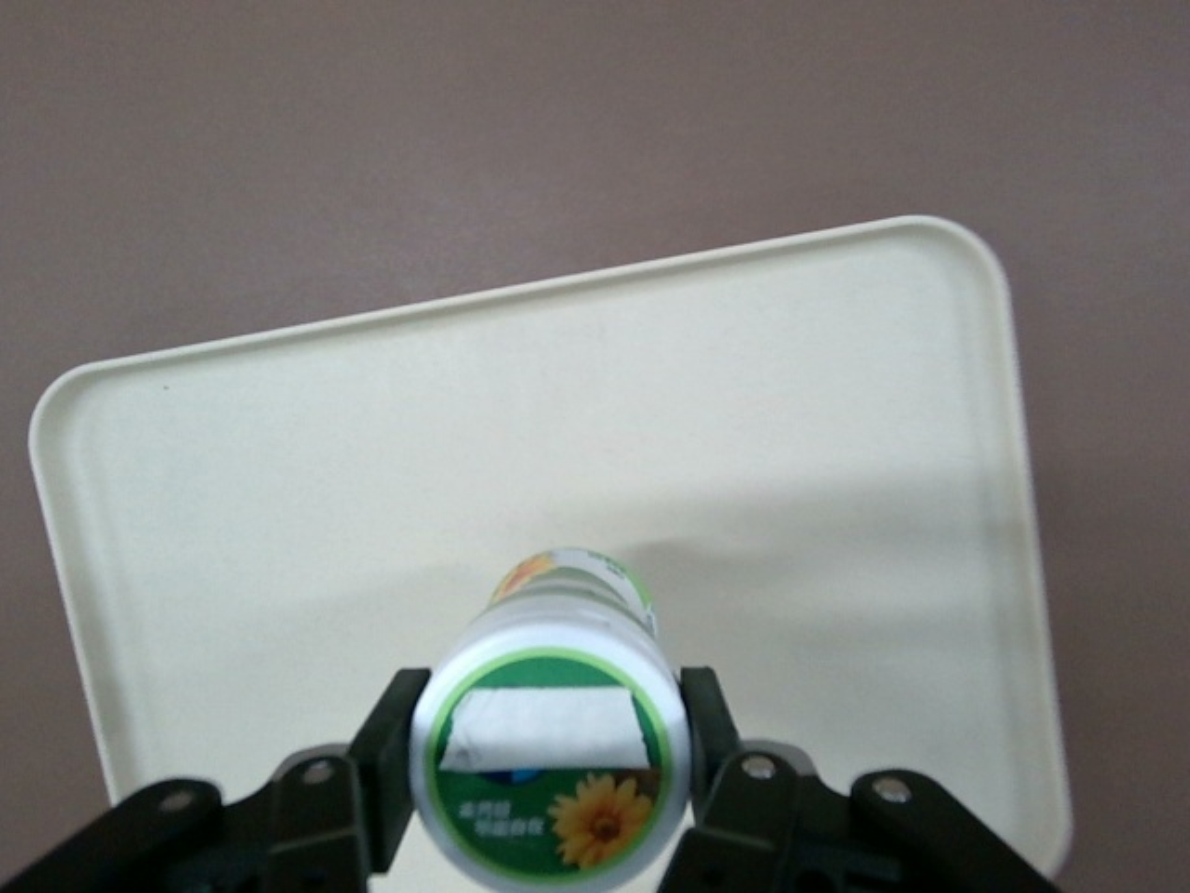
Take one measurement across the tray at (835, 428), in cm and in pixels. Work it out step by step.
Actual size ≈ 38.9 cm
Opposite edges: (77, 652), (1034, 537)
Size in pixels = sqrt((1034 - 77)^2 + (652 - 537)^2) = 964 px
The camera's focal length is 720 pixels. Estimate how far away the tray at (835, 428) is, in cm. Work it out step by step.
Depth = focal length * actual size / size in pixels = 720 * 38.9 / 964 = 29.1 cm
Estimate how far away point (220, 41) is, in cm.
28.4
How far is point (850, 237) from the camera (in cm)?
27.0
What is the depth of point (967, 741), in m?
0.285
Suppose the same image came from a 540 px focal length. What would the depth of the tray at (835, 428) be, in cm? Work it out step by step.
Depth = focal length * actual size / size in pixels = 540 * 38.9 / 964 = 21.8 cm
